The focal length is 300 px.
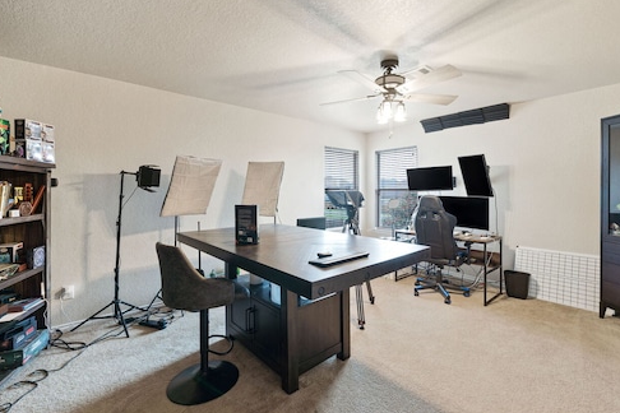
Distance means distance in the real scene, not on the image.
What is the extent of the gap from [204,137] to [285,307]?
103 inches

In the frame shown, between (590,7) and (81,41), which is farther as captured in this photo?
(81,41)

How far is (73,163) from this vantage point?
9.84ft

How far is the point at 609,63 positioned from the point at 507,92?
3.05ft

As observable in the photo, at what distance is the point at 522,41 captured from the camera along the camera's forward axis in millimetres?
2080

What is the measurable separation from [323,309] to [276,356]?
0.45 m

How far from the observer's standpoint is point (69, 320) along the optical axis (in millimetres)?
3063

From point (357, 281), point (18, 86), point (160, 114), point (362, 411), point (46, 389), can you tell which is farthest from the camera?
point (160, 114)

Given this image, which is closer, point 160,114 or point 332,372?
point 332,372

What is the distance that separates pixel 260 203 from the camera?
3752 millimetres

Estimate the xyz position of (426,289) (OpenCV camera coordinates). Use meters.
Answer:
(1.59, 1.12, 3.95)

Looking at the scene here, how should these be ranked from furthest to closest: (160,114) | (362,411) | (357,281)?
(160,114) → (362,411) → (357,281)

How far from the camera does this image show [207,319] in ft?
6.85

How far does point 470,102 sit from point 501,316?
2.60 metres

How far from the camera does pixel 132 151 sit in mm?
3292

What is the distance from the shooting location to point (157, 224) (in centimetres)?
352

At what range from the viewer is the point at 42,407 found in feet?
6.57

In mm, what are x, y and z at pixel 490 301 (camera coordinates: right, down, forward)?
(2191, 1136, 3488)

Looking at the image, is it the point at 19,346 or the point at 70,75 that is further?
the point at 70,75

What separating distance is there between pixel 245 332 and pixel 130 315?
154 centimetres

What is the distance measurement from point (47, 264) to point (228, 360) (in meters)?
1.77

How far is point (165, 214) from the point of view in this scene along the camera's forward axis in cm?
311

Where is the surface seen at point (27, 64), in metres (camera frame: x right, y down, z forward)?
(-2.48, -1.27, 2.76)
